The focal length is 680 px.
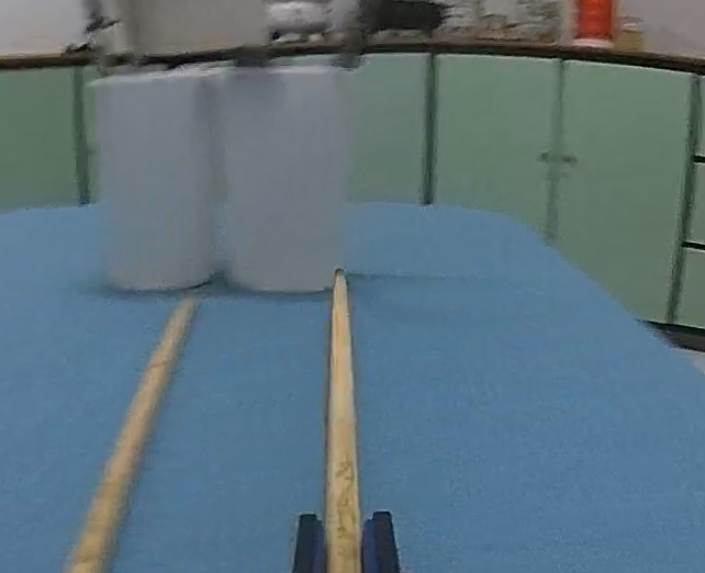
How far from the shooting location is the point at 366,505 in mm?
174

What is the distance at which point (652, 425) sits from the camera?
0.220m

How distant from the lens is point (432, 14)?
197.9 centimetres

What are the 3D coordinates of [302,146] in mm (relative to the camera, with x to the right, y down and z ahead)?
(-25, -71, 339)

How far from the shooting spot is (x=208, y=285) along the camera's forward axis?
14.52 inches

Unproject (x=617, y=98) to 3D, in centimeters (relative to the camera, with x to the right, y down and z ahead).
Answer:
(67.0, -49.2, 158.7)

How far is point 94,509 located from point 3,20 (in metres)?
2.399

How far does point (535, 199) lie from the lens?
1.753m

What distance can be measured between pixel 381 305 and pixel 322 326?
0.041 metres

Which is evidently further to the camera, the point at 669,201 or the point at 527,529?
the point at 669,201

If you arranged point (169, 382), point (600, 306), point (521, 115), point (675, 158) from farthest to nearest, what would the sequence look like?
point (521, 115) → point (675, 158) → point (600, 306) → point (169, 382)

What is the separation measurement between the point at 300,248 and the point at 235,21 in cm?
250.0

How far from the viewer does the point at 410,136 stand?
1864 mm

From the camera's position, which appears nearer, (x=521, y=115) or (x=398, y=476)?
(x=398, y=476)

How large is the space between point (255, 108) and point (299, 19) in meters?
1.966

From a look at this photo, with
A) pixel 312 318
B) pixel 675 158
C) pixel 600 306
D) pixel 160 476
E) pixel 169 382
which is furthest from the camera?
pixel 675 158

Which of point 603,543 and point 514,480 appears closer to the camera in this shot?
point 603,543

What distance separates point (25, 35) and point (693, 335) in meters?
2.362

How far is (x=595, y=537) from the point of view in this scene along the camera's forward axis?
16.0cm

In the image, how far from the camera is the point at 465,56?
1737 millimetres

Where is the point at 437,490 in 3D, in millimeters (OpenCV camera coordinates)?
(24, 57, 183)

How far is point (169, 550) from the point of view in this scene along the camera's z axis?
15.3 centimetres

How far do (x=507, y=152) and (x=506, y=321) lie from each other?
151.6 centimetres
